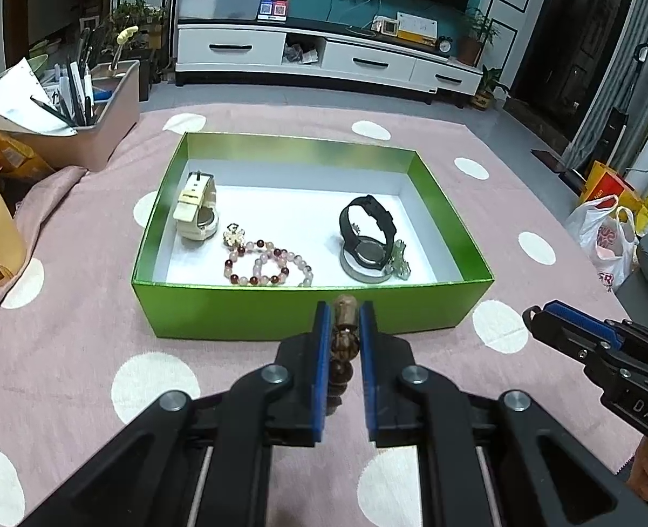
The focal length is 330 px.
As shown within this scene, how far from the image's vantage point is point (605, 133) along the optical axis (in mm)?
1389

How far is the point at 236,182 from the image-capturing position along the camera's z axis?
375mm

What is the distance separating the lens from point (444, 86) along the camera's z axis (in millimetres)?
1933

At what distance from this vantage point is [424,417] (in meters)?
0.070

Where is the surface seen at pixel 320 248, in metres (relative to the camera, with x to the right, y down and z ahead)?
(-0.003, -0.016, 0.342)

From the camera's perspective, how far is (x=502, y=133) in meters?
2.021

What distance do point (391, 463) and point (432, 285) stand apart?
0.453 feet

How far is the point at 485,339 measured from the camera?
0.299m

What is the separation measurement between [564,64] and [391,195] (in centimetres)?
299.0

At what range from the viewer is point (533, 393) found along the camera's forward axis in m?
0.261

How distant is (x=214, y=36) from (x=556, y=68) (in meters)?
2.814

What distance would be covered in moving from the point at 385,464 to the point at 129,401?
19.2 cm

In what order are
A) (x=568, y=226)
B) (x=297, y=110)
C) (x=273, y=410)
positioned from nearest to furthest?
(x=273, y=410) → (x=297, y=110) → (x=568, y=226)

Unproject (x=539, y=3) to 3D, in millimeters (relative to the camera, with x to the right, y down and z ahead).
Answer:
(1789, -2107, 1659)

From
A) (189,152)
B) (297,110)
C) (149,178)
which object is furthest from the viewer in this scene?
(297,110)

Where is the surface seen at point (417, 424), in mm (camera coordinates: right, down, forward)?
(21, 38, 69)

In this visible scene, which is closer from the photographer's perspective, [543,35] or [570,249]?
[570,249]

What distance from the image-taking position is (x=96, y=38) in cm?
32.1

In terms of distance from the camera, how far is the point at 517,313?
12.88 inches

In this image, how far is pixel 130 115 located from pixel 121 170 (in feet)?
0.420

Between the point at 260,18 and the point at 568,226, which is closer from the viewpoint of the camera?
the point at 568,226

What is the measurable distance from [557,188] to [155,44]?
251.9 centimetres

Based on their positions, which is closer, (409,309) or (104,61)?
(409,309)
